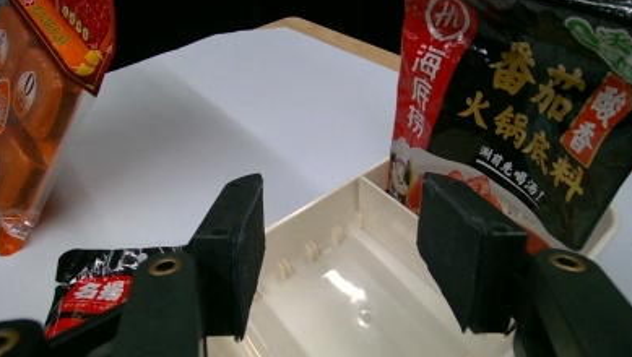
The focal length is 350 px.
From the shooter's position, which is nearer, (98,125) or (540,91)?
(540,91)

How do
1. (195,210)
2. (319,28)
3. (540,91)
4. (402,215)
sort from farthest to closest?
(319,28)
(195,210)
(402,215)
(540,91)

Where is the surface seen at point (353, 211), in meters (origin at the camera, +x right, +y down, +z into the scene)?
(0.029, 0.026, 0.280)

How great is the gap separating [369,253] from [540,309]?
21.5cm

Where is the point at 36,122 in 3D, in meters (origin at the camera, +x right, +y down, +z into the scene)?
(-0.205, -0.041, 0.253)

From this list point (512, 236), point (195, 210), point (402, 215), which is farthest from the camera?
point (195, 210)

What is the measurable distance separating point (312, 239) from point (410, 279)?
76 millimetres

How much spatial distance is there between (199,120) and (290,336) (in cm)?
29.1

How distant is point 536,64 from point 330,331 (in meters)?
0.191

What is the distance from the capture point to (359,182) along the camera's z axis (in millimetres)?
267

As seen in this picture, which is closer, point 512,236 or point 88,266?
point 512,236

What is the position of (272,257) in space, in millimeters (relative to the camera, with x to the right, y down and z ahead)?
(-30, 54, 245)

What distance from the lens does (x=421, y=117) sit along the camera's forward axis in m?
0.220

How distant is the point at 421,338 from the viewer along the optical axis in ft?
0.744

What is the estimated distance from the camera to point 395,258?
268 millimetres

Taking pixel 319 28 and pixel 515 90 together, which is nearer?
pixel 515 90

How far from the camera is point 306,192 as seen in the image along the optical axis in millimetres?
333

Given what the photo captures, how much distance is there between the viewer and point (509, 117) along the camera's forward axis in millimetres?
174

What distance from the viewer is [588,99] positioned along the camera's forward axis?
0.430ft

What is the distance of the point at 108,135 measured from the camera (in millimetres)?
415

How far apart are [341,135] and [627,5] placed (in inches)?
11.68

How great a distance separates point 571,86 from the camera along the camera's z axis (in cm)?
13.9

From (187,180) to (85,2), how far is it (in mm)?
175
